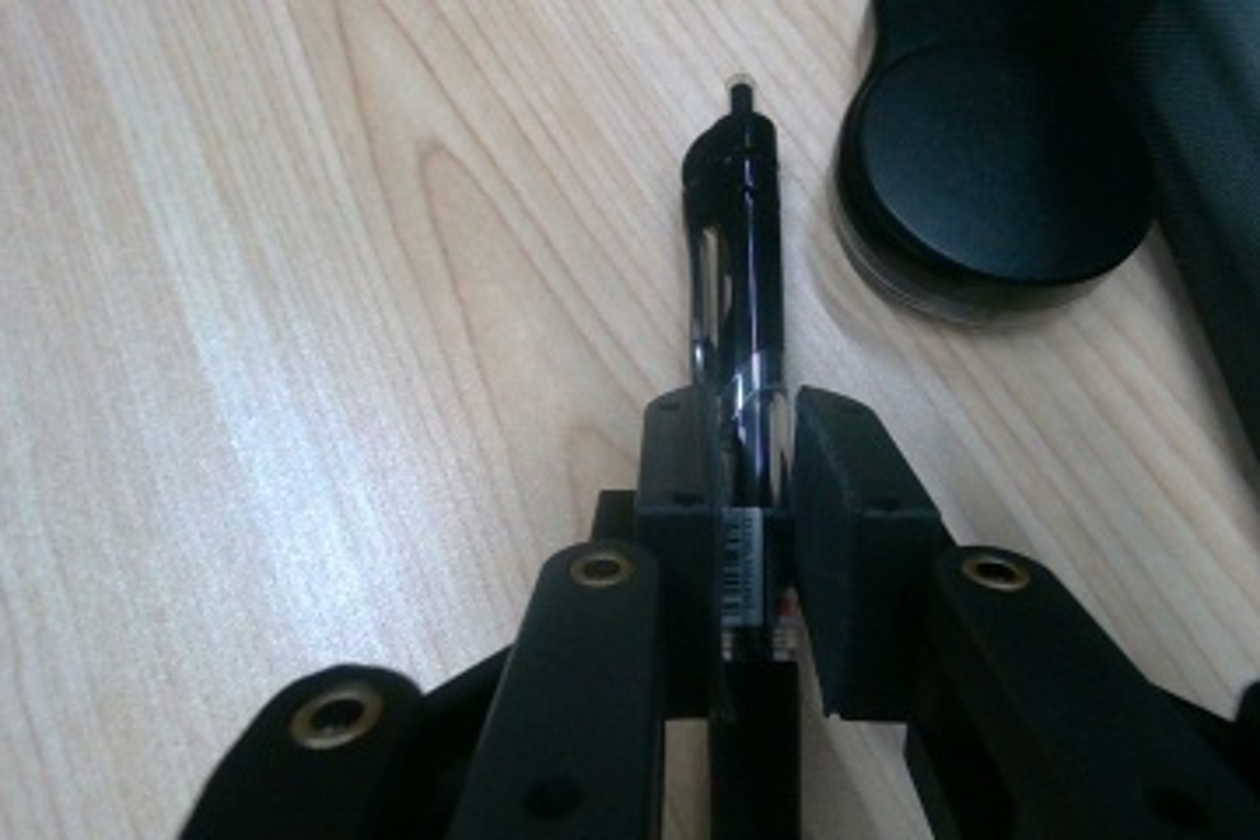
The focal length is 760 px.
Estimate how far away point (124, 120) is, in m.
0.132
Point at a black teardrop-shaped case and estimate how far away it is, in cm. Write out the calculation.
Position in the image: (992, 166)
Edges: (838, 162), (1146, 162)
Apparent size = 1146 - 838 = 308 px
True size ≈ 5.0 cm
Depth = focal length * true size / apparent size = 760 * 5.0 / 308 = 12.3 cm
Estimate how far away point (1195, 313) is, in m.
0.128
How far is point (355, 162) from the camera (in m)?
0.131
